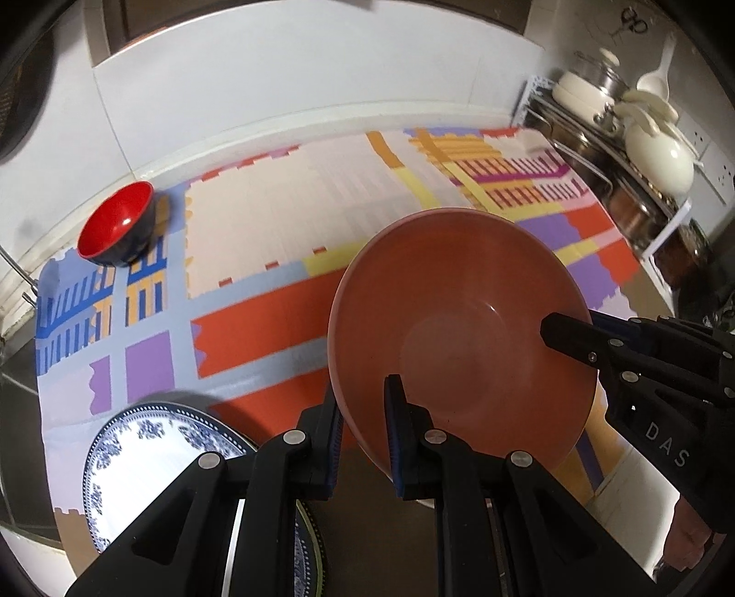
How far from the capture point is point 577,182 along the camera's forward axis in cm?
37.0

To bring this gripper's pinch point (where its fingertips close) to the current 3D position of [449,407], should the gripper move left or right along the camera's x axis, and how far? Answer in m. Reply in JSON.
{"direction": "right", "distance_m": 0.042}

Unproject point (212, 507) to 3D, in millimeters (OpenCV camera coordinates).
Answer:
(-35, 46, 47)

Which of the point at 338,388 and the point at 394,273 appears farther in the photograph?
the point at 394,273

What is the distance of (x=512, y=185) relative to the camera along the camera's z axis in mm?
346

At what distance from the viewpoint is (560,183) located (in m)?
0.378

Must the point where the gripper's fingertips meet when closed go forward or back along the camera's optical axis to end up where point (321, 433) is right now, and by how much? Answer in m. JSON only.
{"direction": "back", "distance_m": 0.054}

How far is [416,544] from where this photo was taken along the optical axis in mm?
146

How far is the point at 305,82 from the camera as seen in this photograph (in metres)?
0.272

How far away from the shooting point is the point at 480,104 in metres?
0.389

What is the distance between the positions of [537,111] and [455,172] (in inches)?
11.04

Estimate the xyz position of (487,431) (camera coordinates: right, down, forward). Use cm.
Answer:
(5.9, 5.7, 11.8)

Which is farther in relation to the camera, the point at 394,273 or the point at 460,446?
the point at 394,273

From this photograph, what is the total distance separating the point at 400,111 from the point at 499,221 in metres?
0.354

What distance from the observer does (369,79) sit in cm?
29.8

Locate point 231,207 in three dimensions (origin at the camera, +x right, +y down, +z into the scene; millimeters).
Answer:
(-152, -119, 282)

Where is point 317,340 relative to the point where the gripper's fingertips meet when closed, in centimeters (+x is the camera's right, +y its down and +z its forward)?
(-3.6, -1.2, 8.6)

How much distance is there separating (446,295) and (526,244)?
1.94 inches

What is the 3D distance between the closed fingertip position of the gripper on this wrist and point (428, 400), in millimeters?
32

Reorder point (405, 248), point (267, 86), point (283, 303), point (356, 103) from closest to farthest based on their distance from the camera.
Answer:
point (405, 248), point (283, 303), point (267, 86), point (356, 103)

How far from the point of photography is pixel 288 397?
194 mm

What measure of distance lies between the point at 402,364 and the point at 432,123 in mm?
435

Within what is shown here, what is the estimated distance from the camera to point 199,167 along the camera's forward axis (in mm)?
294

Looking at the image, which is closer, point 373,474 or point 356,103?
point 373,474

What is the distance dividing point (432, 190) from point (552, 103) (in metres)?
0.348

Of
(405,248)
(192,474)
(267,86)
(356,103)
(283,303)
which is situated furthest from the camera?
(356,103)

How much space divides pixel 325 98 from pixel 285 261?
0.253 m
